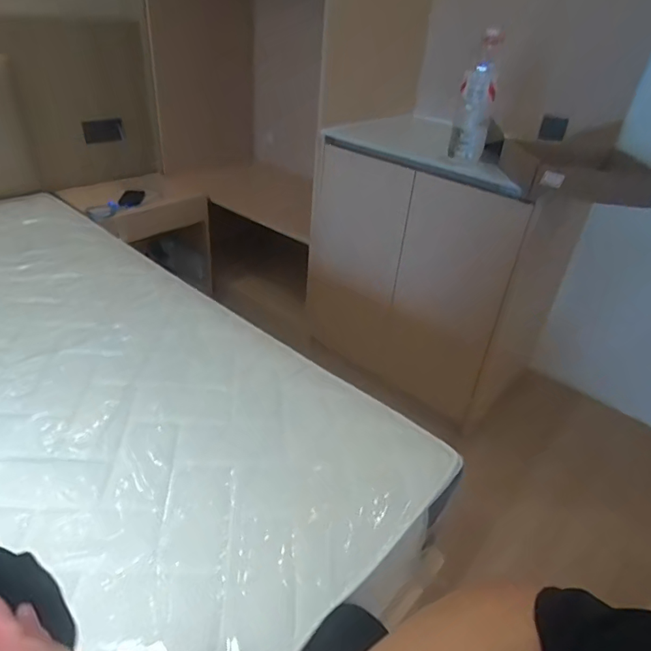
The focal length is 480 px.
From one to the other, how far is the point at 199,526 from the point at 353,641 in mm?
297

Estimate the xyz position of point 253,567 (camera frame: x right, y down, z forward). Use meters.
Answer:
(-0.112, 0.377, 0.743)

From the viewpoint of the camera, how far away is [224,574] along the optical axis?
72.6 cm

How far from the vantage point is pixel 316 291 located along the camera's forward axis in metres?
1.888

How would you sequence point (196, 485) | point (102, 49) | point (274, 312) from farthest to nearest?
1. point (274, 312)
2. point (102, 49)
3. point (196, 485)

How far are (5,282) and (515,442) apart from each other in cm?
170.0

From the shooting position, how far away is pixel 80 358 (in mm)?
1076

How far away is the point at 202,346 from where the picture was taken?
1.170 meters

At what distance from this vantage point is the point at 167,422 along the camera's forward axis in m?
0.952

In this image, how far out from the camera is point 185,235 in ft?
6.893

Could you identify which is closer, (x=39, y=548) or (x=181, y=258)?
(x=39, y=548)

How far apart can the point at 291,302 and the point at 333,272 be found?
0.301 metres

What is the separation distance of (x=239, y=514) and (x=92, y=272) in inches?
35.90

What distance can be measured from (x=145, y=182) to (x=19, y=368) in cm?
112.1

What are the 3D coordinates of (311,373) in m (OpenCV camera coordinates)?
(-0.033, 0.112, 1.115)

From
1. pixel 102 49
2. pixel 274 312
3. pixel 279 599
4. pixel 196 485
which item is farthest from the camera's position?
pixel 274 312

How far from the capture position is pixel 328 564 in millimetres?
766

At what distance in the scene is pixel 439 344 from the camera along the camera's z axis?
160.0 cm

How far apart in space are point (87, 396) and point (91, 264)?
570 millimetres

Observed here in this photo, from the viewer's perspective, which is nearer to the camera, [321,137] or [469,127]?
[469,127]

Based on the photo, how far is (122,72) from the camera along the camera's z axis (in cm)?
176.5

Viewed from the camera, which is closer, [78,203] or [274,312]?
[78,203]

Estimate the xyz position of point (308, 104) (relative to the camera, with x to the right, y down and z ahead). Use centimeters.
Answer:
(-6.4, -85.2, 184.4)
